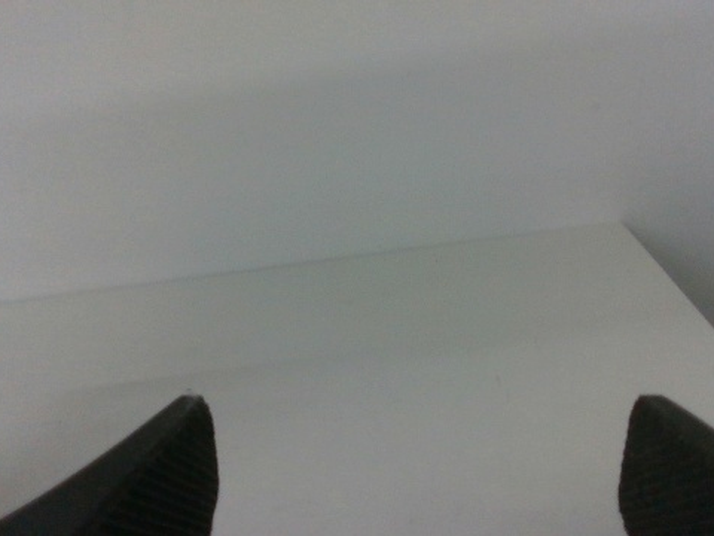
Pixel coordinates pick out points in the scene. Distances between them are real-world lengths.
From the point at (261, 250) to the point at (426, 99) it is 212 mm.
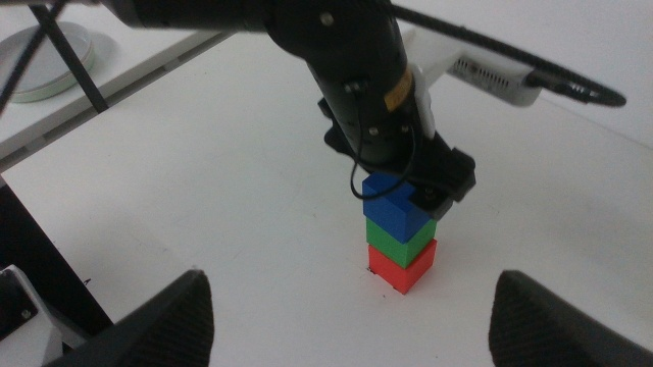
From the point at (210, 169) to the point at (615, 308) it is 491 mm.
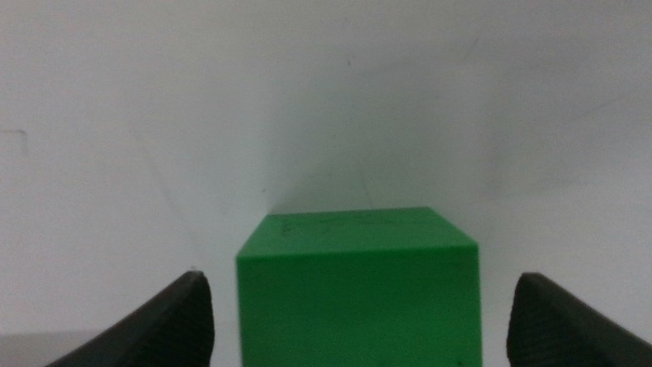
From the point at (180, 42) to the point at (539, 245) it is 122 mm.
